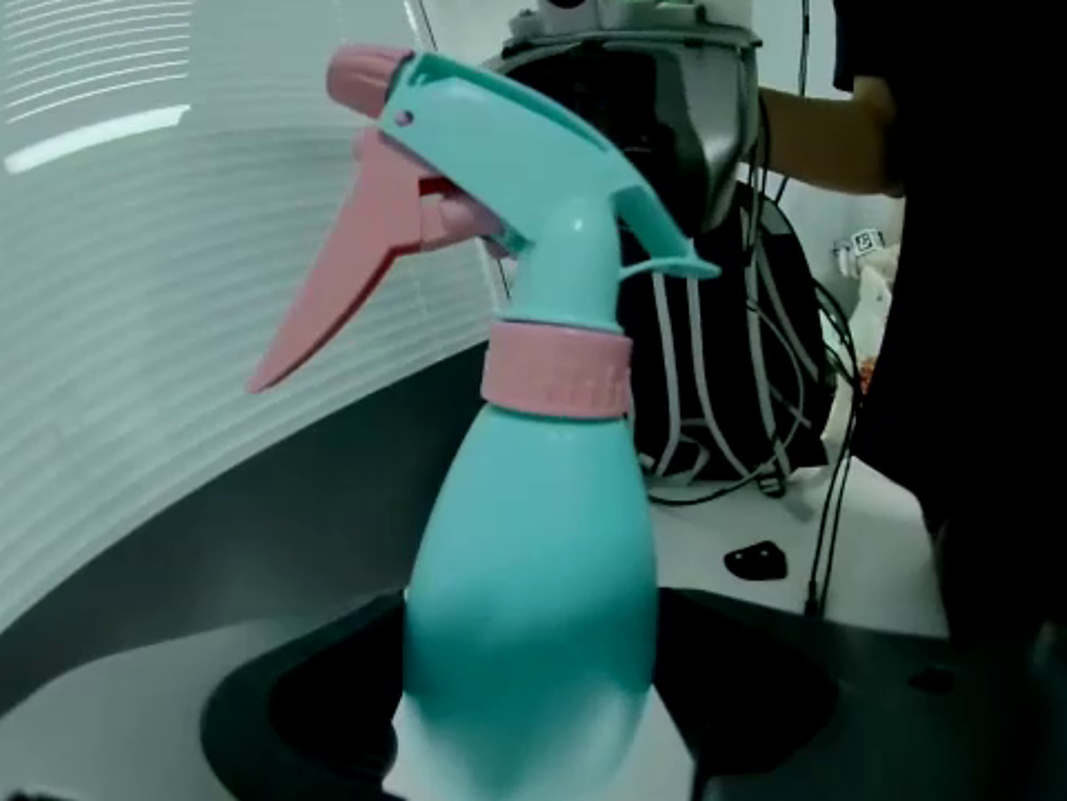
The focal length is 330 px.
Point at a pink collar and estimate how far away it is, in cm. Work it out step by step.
Position in the image: (561, 372)
Opposite edges: (552, 417), (565, 327)
Apparent size = sqrt((565 - 552)**2 + (417 - 327)**2) = 91 px
Real size ~ 1.6 cm
Depth = focal length * real size / apparent size = 330 * 1.6 / 91 = 5.8 cm
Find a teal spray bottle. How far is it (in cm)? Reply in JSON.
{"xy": [532, 595], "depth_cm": 5.8}
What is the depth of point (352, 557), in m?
0.349
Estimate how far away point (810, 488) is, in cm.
38.5
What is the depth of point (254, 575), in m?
0.263
